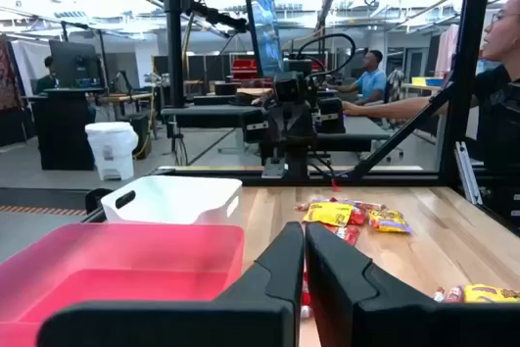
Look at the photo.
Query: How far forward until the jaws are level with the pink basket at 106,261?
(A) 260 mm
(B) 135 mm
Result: A
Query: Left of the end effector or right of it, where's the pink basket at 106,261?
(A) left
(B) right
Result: A
